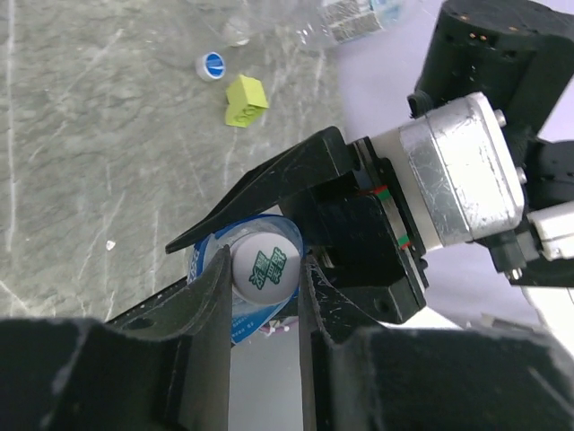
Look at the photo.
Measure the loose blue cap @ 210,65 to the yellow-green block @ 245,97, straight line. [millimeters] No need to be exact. 51mm
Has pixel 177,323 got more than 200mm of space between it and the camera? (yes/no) No
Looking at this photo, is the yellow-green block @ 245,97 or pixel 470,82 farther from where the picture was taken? The yellow-green block @ 245,97
